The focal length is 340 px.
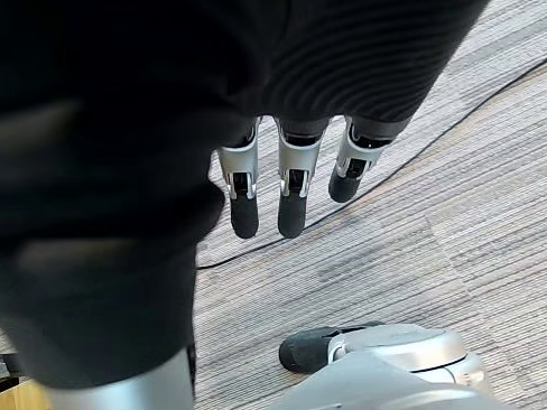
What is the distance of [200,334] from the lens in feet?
1.87

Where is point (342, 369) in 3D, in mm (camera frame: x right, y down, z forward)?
(38, 90, 176)

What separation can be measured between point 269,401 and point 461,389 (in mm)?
479

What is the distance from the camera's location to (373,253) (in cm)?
54.5

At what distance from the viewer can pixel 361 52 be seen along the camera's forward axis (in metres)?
0.08

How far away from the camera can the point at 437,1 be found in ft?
0.22

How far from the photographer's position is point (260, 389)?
518 mm

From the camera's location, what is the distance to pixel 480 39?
624 mm

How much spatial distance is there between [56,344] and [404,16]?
0.270ft

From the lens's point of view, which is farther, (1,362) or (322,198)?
(322,198)

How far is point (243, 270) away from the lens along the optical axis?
0.59 metres

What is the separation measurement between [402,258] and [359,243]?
7.1cm

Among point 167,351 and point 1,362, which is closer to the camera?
point 167,351

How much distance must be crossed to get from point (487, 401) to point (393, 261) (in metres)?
0.46

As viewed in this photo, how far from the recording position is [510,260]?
494 mm

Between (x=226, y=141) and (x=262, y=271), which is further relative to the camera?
(x=262, y=271)

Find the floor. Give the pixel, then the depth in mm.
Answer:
[506, 183], 533 mm

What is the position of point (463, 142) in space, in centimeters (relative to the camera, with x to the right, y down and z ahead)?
(31.2, -10.0, 57.0)
